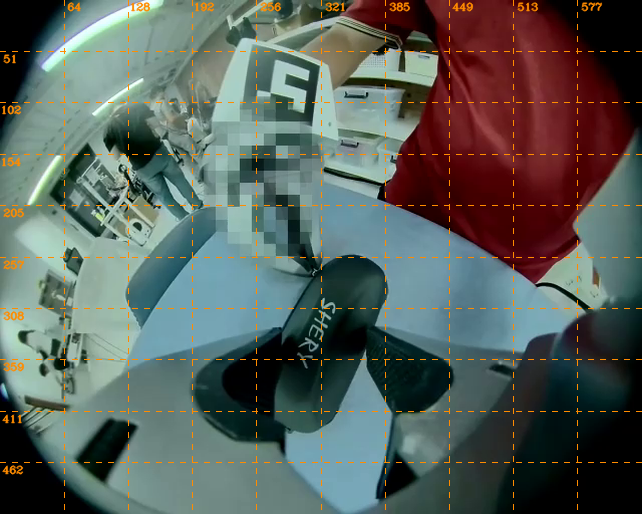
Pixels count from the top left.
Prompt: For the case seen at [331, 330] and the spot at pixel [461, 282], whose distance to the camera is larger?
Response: spot at pixel [461, 282]

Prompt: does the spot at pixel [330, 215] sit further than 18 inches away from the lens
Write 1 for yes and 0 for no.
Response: 0

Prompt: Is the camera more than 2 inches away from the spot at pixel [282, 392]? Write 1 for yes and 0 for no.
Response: 1

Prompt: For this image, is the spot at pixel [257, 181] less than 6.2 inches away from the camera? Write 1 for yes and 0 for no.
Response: 1

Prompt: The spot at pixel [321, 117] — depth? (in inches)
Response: 3.6

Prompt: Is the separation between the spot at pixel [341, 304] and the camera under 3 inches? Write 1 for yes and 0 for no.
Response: 0

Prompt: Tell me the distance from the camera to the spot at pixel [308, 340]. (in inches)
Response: 3.9

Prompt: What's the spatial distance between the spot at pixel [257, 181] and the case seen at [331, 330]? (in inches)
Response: 4.9

